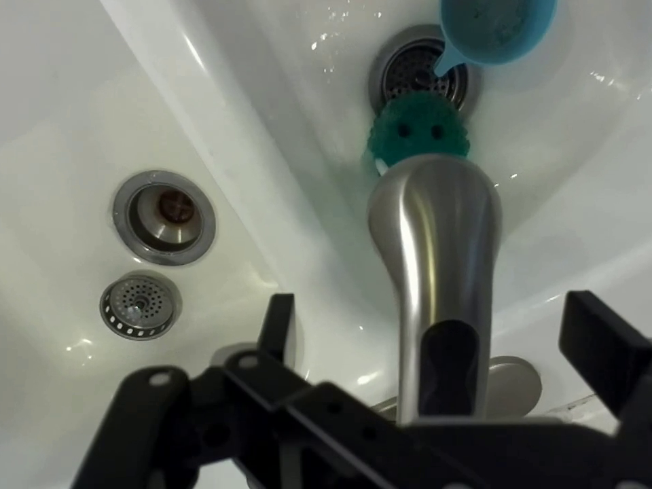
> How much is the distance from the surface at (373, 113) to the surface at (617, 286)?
27.7 centimetres.
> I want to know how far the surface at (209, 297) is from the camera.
59.7 centimetres.
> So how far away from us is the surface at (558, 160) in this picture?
51.5 centimetres.
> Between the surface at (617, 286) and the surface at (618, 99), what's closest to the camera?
The surface at (617, 286).
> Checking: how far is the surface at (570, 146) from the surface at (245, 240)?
36.3 centimetres.
